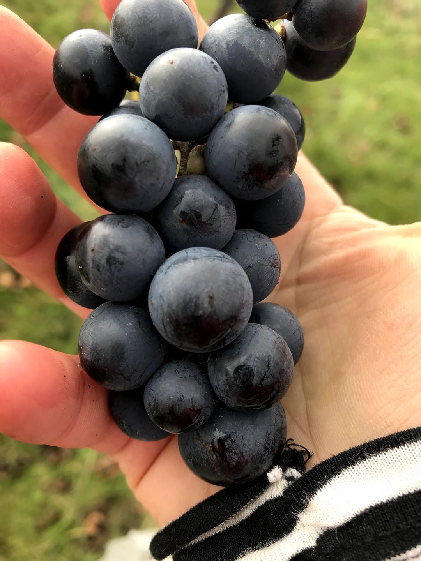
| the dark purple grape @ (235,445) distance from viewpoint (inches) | 4.1 |
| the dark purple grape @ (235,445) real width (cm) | 1.8 |
